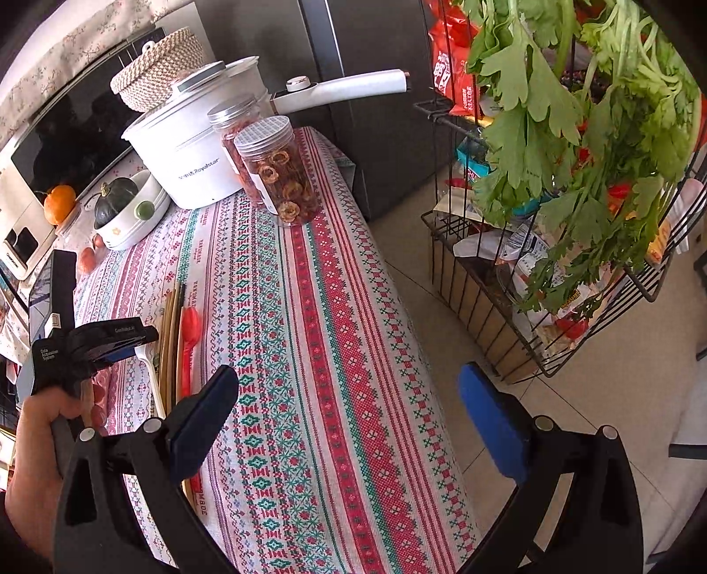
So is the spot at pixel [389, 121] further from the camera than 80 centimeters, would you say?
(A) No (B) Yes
(A)

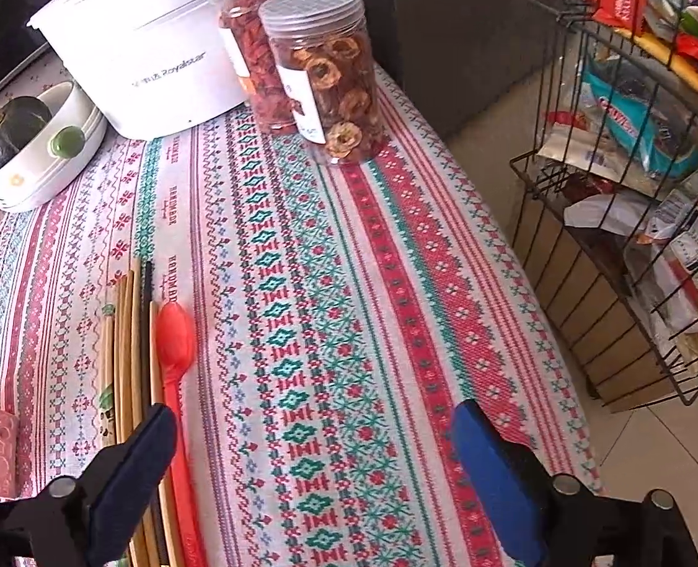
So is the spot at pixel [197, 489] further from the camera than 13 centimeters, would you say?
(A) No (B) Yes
(B)

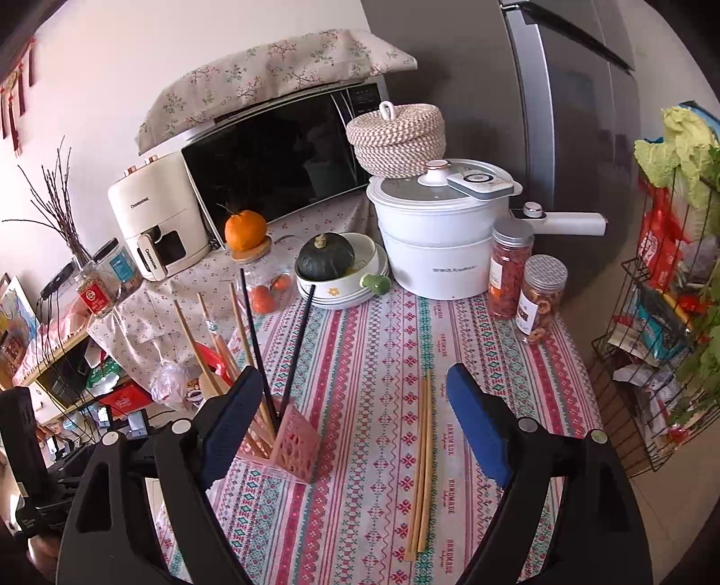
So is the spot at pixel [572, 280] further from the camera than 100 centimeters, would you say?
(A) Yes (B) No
(B)

